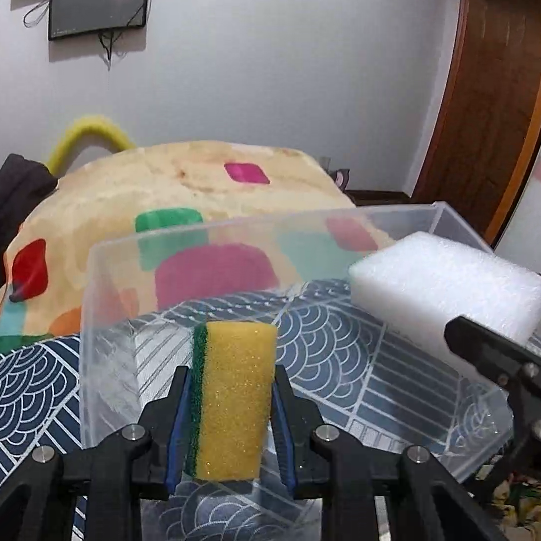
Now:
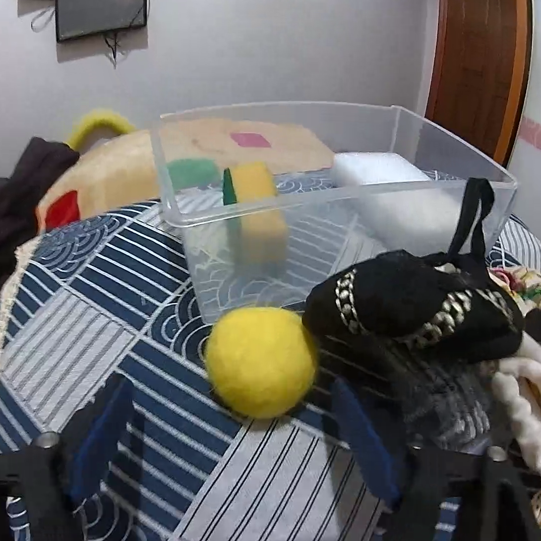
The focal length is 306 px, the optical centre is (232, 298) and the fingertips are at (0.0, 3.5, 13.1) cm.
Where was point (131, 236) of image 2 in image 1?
[80, 414]
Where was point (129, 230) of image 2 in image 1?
[78, 401]
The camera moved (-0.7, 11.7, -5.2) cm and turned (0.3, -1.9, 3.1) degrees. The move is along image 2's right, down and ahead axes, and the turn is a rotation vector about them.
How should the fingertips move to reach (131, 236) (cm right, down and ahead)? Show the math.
Match in image 1: (80, 414)
Lens distortion: too large to triangulate
Depth ≈ 20.9 cm
Right of the camera ≈ -7.3 cm
Down from the camera ≈ -4.5 cm
From the fingertips = (right, down, depth) - fingertips = (-7.3, -4.5, 20.9) - (0.0, 3.5, 13.1) = (-7.3, -8.0, 7.8) cm
Is that point where the fingertips would close? no
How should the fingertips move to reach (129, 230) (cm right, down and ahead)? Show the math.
Match in image 1: (78, 401)
Lens distortion: too large to triangulate
Depth ≈ 21.3 cm
Right of the camera ≈ -7.6 cm
Down from the camera ≈ -5.1 cm
From the fingertips = (right, down, depth) - fingertips = (-7.6, -5.1, 21.3) - (0.0, 3.5, 13.1) = (-7.6, -8.6, 8.2) cm
Is that point where the fingertips would close? no
